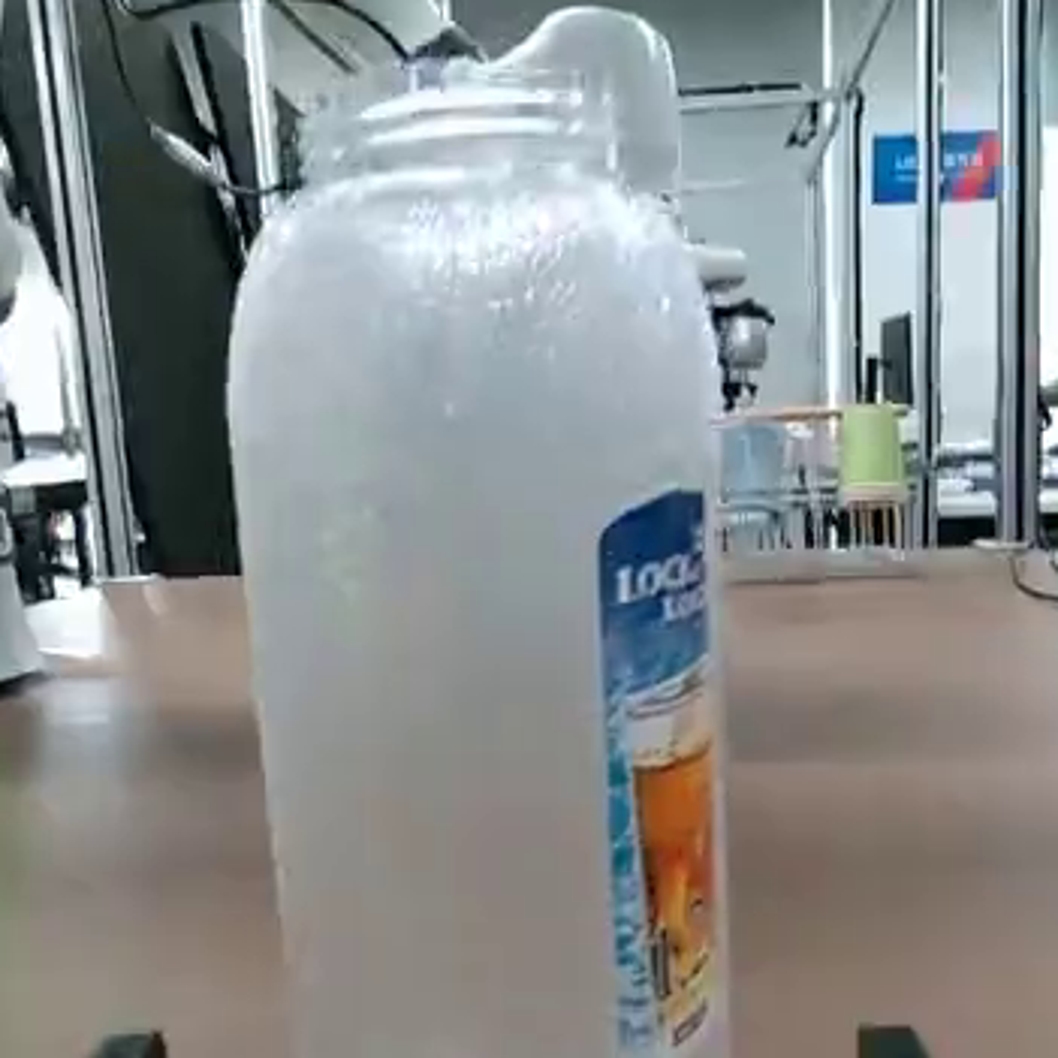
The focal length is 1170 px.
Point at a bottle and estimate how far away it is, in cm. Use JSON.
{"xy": [474, 366], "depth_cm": 18.0}
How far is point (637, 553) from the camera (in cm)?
19.2
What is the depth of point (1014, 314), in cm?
141.8
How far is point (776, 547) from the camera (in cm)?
132.4
